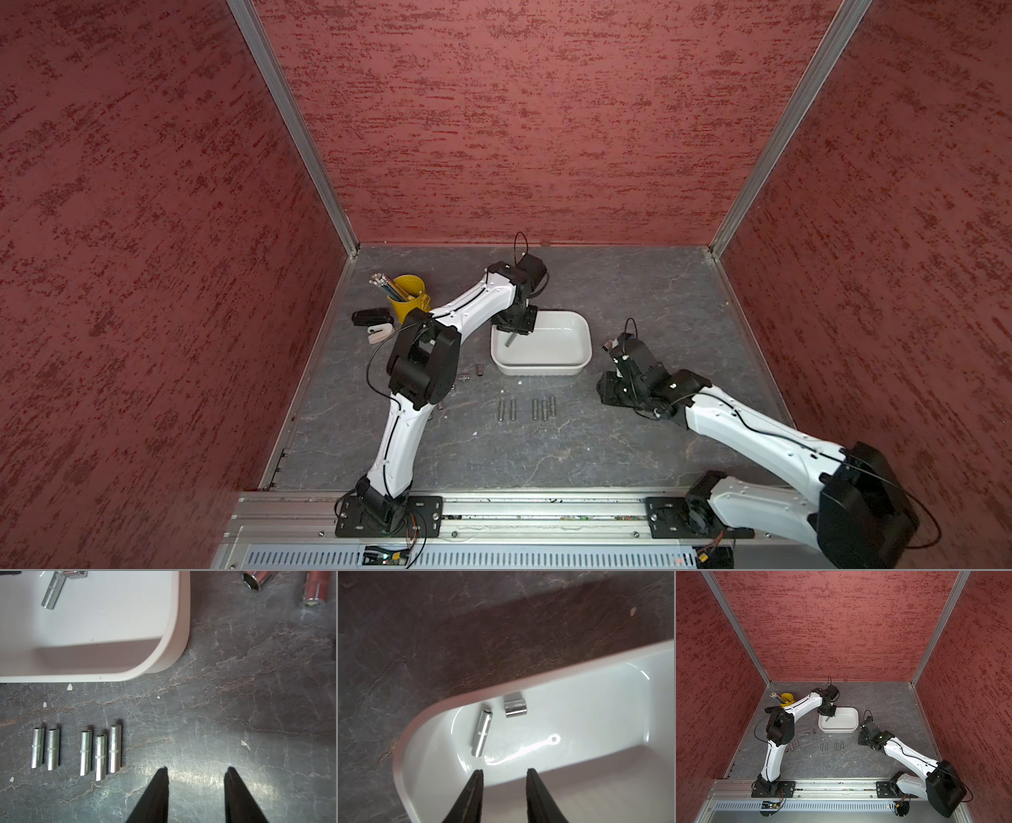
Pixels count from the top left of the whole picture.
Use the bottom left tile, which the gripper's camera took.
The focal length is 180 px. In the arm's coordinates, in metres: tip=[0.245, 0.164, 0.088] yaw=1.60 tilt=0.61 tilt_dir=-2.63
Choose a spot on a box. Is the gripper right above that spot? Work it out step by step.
Box: pixel (176, 606)
Spot straight below the gripper: (219, 741)
Error right in the picture ≈ -0.017 m
Error up in the picture ≈ 0.098 m
Picture right, in the arm's axes = (cos(yaw), sin(yaw)) = (cos(1.60), sin(1.60)) = (-0.029, 1.000)
Picture up, in the arm's axes = (-sin(yaw), cos(yaw)) = (-1.000, -0.029)
Move = error right × picture right + error up × picture up = -0.017 × (-0.029, 1.000) + 0.098 × (-1.000, -0.029) = (-0.098, -0.020) m
Target = tip + move = (0.245, 0.164) + (-0.098, -0.020) = (0.147, 0.144) m
Distance to move = √((-0.098)² + (-0.020)²) = 0.100 m
Lined up (within 0.02 m)? 0.100 ≥ 0.02, so no
